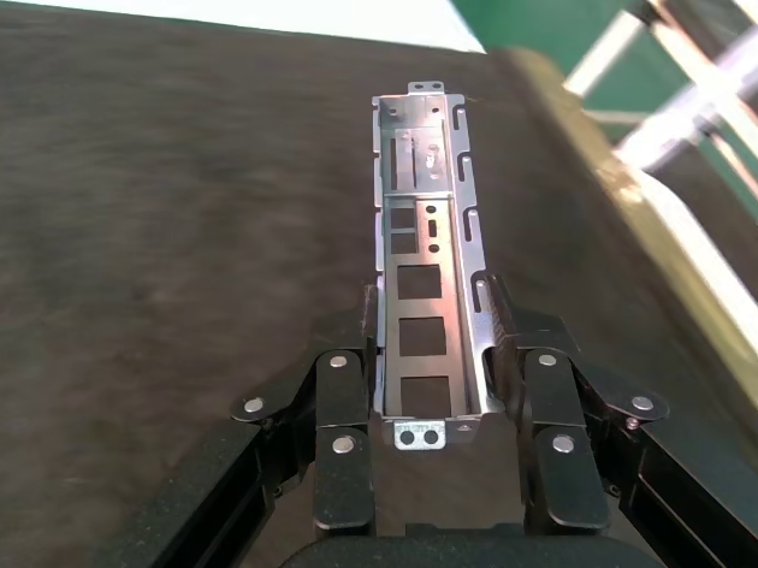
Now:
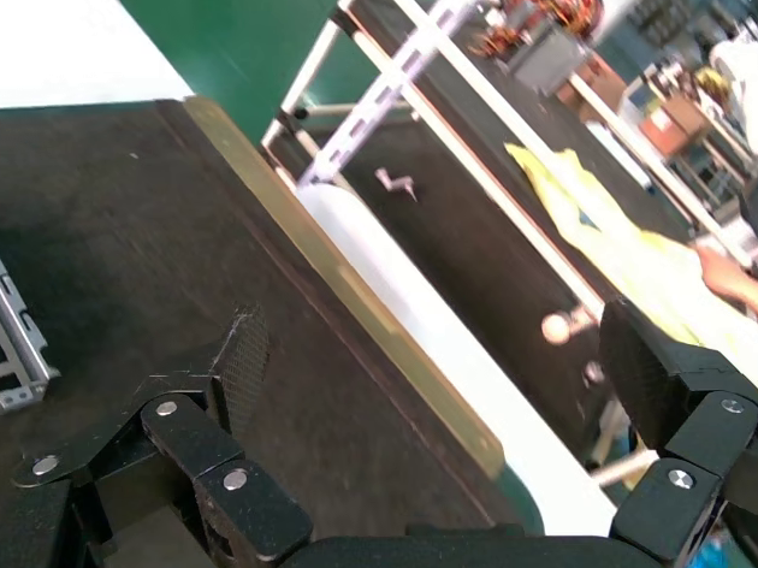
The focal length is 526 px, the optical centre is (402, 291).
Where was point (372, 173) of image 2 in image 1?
hidden
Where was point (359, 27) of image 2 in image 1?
[669, 22]
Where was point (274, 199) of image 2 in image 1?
[606, 168]
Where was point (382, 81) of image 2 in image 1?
[753, 43]
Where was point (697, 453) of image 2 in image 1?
on the gripper
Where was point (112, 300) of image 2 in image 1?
hidden
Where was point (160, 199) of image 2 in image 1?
[486, 145]
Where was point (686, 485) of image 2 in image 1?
on the gripper
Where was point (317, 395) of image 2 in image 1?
hidden
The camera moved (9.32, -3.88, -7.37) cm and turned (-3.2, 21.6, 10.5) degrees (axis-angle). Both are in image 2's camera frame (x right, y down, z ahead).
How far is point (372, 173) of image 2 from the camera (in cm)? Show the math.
Match in image 1: hidden, so can't triangulate
Depth by eye ≈ 137.3 cm
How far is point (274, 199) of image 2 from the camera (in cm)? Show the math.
Match in image 1: (606, 168)
Lens distortion: small
Corrected for the turn = (606, 168) rotated by (3.2, -21.6, -10.5) degrees = (374, 129)
Parallax in x = 374 − 274 = 100 px
Pixels from centre = 374 − 402 = -28 px
Depth = (focal length × move right − pixels from centre × move ahead) / parallax = (526 × 9.32 − (-28) × (-7.37)) / 100 = (4902.32 − 206.36) / 100 = 4695.96 / 100 = 47.0 cm
